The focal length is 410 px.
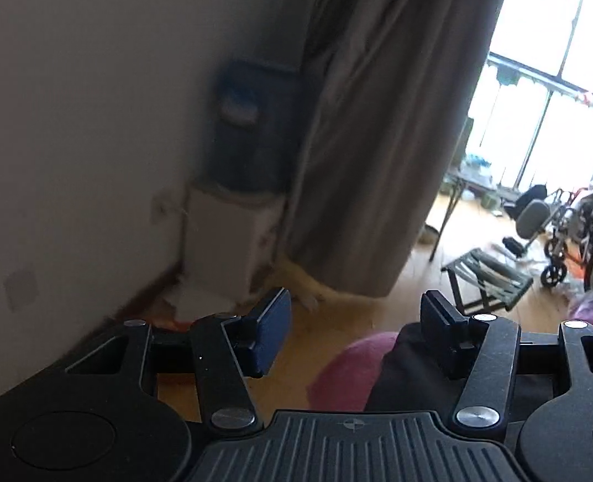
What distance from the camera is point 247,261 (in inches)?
54.13

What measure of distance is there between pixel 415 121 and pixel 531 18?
1.946 meters

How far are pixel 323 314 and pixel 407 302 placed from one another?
0.352m

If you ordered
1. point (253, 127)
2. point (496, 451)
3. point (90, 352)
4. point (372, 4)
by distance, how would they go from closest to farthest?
point (496, 451) < point (90, 352) < point (372, 4) < point (253, 127)

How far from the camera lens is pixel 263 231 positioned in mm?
1356

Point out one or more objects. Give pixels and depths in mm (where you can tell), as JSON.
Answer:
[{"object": "long grey-brown curtain", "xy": [398, 86], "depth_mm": 1089}, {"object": "bright multi-pane window", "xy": [568, 58]}, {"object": "dark grey cloth garment", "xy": [403, 371]}, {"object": "plain pale wall", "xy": [77, 58], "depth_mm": 695}, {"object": "pink floral bed", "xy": [347, 362]}]

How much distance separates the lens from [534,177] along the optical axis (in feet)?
8.485

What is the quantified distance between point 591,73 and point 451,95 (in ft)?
6.594

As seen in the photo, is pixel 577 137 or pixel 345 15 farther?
pixel 577 137

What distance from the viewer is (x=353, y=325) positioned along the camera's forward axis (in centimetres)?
144.8

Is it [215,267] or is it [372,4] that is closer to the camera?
[372,4]

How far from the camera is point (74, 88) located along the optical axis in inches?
28.72

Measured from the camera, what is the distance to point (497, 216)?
2.332 meters

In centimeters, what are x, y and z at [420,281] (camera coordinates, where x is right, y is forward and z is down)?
(52.7, 171.0, 17.8)

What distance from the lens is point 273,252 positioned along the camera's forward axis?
59.12 inches

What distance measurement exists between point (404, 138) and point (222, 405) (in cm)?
118.9

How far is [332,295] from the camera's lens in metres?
1.557

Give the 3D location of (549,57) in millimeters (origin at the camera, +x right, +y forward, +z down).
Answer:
(1699, 2208, -1233)
